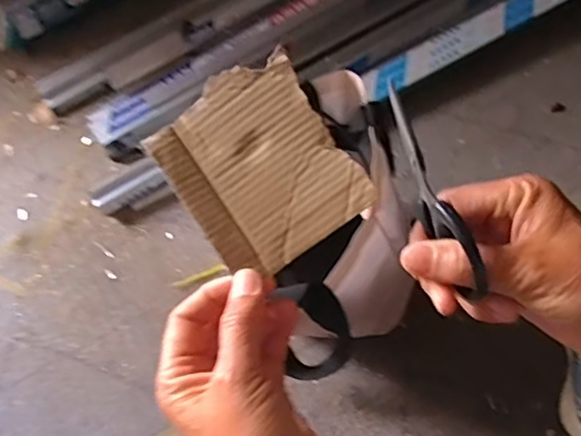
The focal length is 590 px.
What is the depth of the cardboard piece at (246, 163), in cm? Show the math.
Edge pixels: (208, 80), (320, 242)
True size ≈ 10.5 cm
Apparent size = √((320 − 208)² + (242 − 80)²) = 197 px
Distance from the camera = focal length × true size ÷ apparent size = 590 × 10.5 ÷ 197 = 31.4 cm
